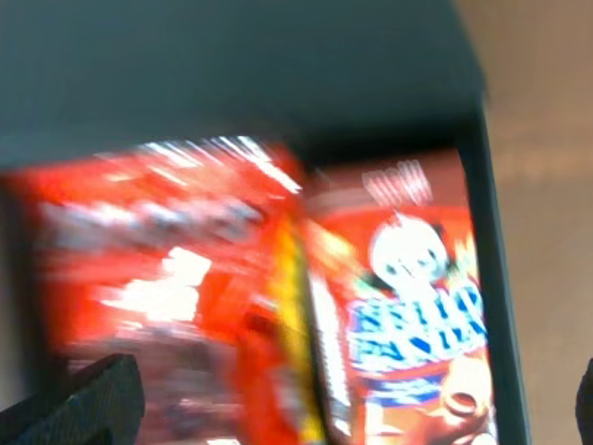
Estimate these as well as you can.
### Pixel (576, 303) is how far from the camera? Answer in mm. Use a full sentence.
The camera sees pixel (576, 303) at a depth of 272 mm.

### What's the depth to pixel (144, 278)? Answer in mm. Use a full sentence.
From the lens, pixel (144, 278) is about 196 mm away.

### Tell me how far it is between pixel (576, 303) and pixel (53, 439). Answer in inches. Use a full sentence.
The direct distance between pixel (576, 303) and pixel (53, 439) works out to 11.3 in.

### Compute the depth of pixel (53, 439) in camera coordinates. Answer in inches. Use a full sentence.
In this image, the depth of pixel (53, 439) is roughly 3.0 in.

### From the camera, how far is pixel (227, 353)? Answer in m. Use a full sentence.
The estimated depth of pixel (227, 353) from the camera is 0.191 m.

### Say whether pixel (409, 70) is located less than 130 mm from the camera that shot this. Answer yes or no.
No

